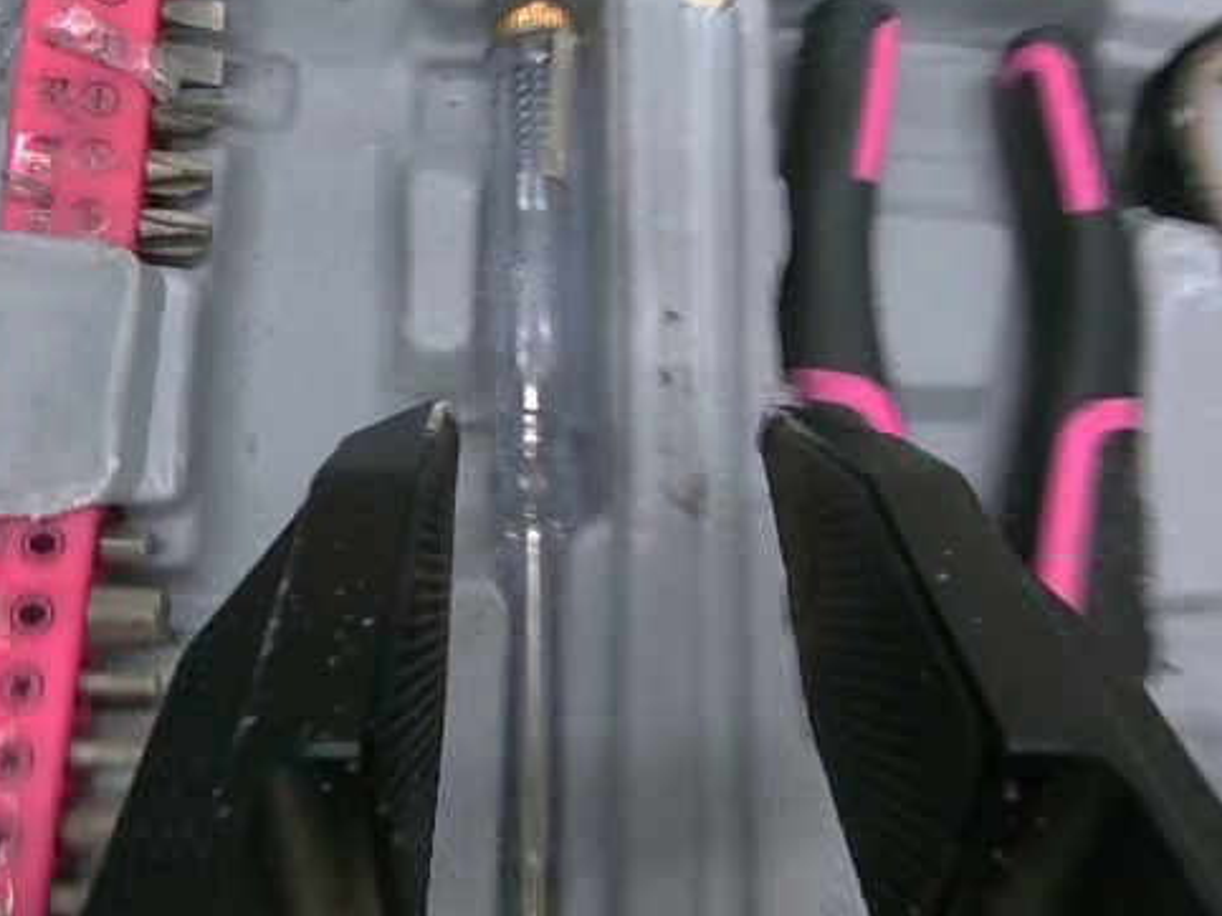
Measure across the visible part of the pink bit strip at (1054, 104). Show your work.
True size ≈ 2.6 cm
Endpoints: (1028, 47), (1102, 208)
Size in pixels = sqrt((1102 - 1028)^2 + (208 - 47)^2) = 177 px
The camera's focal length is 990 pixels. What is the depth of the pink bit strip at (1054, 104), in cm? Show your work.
Depth = focal length * true size / size in pixels = 990 * 2.6 / 177 = 14.5 cm
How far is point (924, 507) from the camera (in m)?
0.071
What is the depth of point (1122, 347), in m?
0.135
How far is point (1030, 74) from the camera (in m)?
0.144
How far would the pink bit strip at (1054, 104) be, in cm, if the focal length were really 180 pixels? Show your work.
Depth = focal length * true size / size in pixels = 180 * 2.6 / 177 = 2.6 cm
